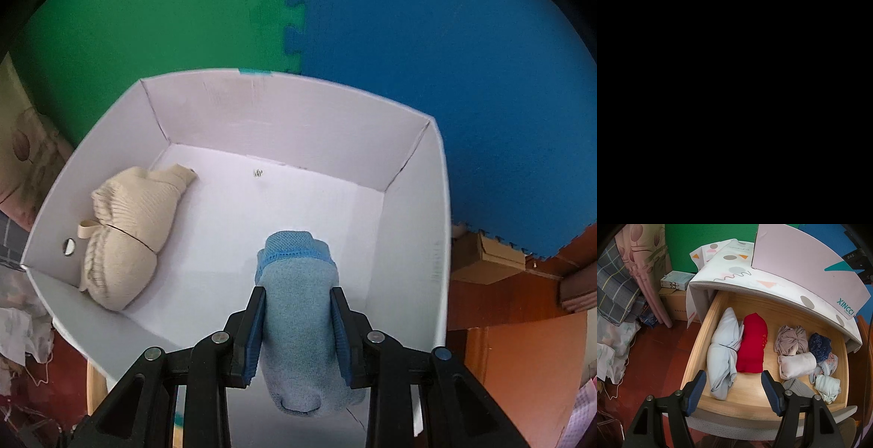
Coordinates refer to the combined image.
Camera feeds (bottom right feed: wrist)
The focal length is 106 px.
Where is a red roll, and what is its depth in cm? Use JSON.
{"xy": [752, 344], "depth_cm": 20.8}
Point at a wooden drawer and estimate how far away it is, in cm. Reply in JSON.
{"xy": [693, 356], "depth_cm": 15.8}
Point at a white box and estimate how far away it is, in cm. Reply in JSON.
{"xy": [804, 267], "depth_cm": 11.6}
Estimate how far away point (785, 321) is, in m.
0.293
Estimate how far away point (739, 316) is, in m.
0.281
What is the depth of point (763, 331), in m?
0.215
